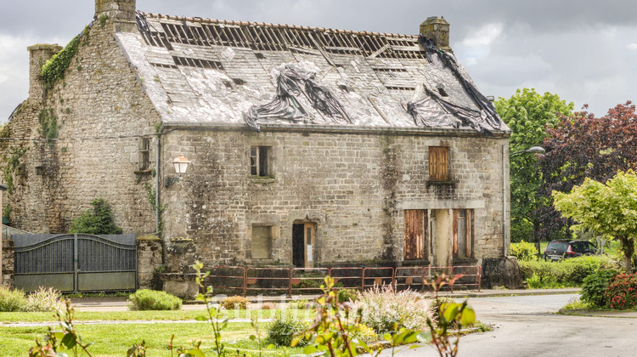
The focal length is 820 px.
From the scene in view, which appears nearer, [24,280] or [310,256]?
[24,280]

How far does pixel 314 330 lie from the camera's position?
481cm

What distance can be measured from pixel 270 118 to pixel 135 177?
177 inches

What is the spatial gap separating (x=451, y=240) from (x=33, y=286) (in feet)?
44.1

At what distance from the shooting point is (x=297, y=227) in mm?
26016

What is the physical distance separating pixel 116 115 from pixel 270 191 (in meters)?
5.45

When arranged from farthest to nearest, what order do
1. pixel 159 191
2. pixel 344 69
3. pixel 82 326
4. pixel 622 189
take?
pixel 344 69
pixel 159 191
pixel 622 189
pixel 82 326

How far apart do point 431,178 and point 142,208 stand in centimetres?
961

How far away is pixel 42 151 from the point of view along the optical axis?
2838 cm

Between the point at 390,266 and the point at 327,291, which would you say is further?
the point at 390,266

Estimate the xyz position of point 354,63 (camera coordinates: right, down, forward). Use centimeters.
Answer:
(129, -410, 2938)

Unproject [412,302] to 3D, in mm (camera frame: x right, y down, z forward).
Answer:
(1693, 2230, 14883)

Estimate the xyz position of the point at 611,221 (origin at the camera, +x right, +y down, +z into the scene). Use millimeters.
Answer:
(7006, 1027, 19750)

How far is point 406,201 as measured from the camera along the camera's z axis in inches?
1069

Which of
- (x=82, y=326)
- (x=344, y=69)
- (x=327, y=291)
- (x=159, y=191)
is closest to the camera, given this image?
(x=327, y=291)

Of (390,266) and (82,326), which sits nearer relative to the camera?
(82,326)

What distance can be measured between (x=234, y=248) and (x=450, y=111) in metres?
9.30

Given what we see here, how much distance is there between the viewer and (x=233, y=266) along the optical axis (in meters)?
24.2

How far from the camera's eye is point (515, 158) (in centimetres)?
4809

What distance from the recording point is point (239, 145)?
24.5 meters

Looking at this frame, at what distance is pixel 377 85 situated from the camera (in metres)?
28.7

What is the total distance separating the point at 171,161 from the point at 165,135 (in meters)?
0.79

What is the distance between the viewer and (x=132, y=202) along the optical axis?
25250 mm
